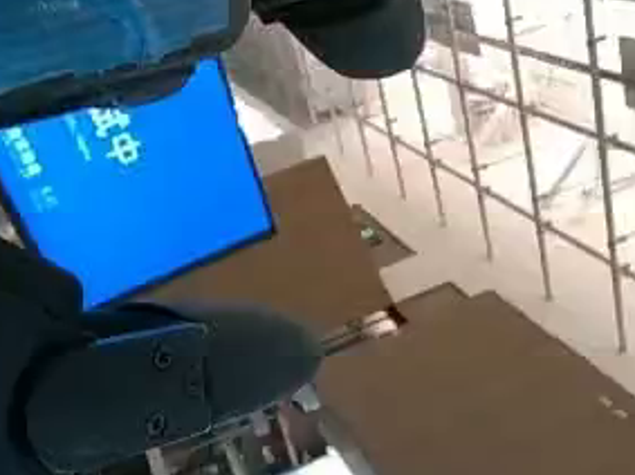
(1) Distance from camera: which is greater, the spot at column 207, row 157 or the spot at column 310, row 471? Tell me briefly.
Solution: The spot at column 310, row 471, by depth.
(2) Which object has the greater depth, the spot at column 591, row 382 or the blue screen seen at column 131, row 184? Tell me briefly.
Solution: The spot at column 591, row 382, I'd say.
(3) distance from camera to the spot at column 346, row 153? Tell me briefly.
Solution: Looks like 5.14 metres.
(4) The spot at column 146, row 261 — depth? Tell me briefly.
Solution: Maybe 1.18 metres.
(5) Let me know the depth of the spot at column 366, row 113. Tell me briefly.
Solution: 5.10 metres or so.
